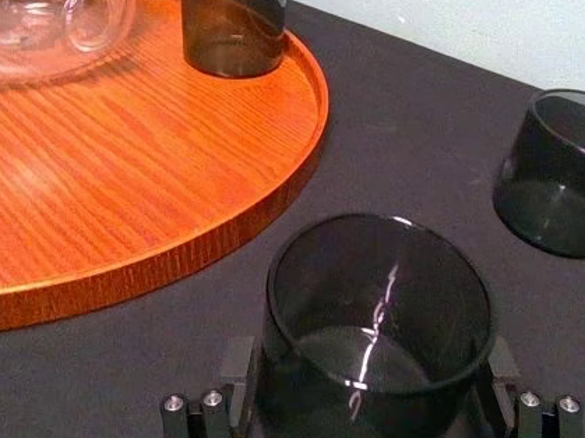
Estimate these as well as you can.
* **viewer distance to the spot at pixel column 302, row 32:** 44 cm.
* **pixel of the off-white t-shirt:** Not found.
* **tray in view:** Yes.
* **Euclidean the spot at pixel column 168, row 10–the spot at pixel column 345, row 288:** 33 cm.
